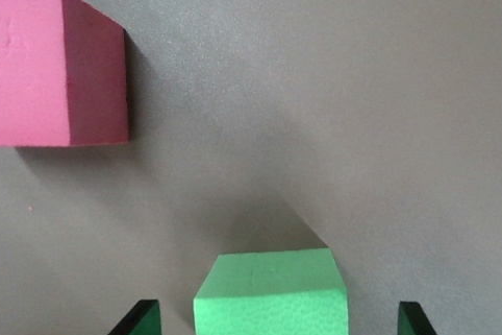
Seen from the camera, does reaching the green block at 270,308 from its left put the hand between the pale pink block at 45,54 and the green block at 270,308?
yes
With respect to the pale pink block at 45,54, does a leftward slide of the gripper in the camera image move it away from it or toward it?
toward it
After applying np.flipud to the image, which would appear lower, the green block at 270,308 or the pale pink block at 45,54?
the pale pink block
